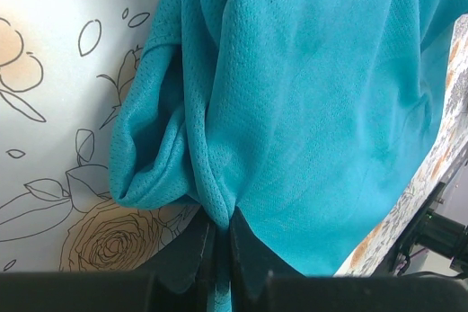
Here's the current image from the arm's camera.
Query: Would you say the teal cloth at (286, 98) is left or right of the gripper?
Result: Right!
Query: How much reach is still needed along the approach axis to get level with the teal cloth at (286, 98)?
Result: 2.1cm or so.
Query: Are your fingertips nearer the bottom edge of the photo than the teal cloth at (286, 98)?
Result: Yes.
